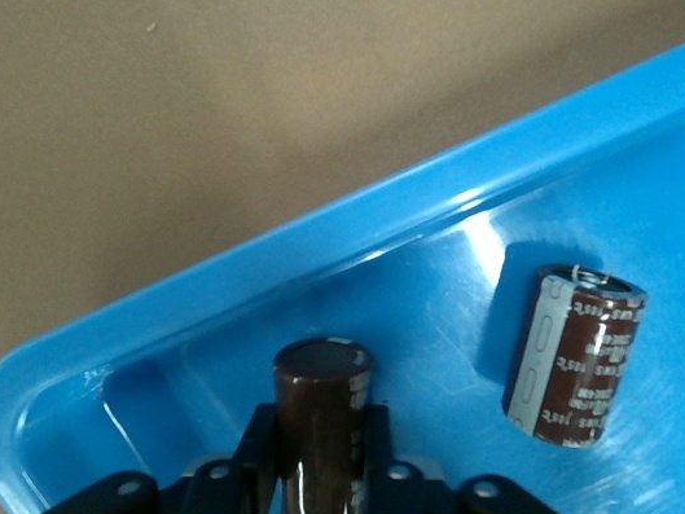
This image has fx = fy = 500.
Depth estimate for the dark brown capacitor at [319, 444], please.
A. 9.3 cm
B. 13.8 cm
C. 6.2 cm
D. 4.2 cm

B

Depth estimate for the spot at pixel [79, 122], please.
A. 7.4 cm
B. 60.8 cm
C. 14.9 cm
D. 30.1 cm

C

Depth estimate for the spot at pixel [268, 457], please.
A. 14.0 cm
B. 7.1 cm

A

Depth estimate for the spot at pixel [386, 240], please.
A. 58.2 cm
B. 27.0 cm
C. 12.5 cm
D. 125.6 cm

C

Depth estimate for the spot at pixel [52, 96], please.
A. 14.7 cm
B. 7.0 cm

A

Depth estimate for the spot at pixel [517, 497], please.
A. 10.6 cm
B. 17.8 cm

A

